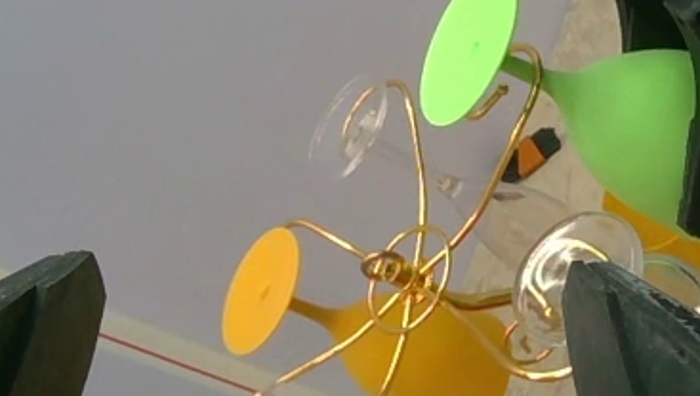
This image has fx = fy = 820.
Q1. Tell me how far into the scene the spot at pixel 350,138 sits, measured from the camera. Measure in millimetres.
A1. Approximately 467 mm.

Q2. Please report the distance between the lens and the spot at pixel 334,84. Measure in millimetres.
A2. Approximately 806 mm.

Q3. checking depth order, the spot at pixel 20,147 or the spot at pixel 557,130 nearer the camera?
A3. The spot at pixel 20,147.

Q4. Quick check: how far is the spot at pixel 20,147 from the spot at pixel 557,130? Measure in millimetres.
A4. Approximately 528 mm.

